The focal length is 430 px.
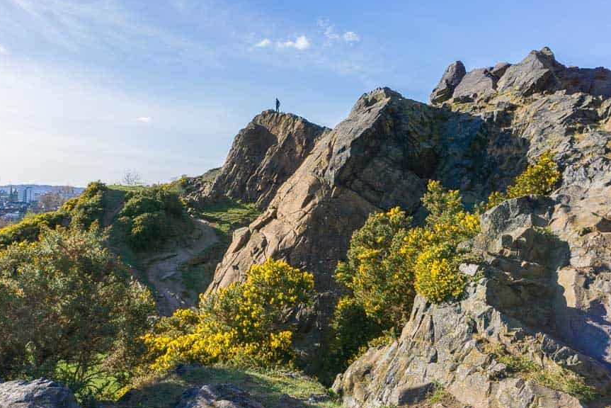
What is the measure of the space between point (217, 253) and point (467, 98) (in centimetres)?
2028

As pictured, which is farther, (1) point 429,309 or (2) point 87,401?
(1) point 429,309

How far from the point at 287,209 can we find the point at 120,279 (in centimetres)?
1202

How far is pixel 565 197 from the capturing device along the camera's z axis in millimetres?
11529

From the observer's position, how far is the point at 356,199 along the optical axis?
2049 cm

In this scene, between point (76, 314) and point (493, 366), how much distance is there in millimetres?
7700

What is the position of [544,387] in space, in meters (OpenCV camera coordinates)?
(3.81, 2.93, 7.01)

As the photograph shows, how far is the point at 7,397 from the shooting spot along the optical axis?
18.0 ft

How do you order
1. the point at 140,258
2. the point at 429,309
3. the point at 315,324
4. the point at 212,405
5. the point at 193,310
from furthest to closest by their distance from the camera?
the point at 140,258, the point at 193,310, the point at 315,324, the point at 429,309, the point at 212,405

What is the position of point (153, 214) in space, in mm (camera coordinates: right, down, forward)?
(-10875, 727, 30377)

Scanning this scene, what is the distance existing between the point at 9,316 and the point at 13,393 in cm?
242

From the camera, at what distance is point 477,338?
331 inches

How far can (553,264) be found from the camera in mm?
9788

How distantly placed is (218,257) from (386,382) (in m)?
21.5

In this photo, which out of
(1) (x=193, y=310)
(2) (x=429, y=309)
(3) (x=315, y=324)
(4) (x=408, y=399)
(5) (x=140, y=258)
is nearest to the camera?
(4) (x=408, y=399)

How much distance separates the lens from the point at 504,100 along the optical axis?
25994 mm

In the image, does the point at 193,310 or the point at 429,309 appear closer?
the point at 429,309

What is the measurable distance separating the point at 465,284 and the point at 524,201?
3.48 metres

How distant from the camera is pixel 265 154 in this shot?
36.3m

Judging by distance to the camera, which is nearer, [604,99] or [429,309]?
[429,309]

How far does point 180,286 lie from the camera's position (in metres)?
25.9

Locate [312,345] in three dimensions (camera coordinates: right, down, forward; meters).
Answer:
(0.23, 4.70, 14.42)

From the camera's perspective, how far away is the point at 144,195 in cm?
3298
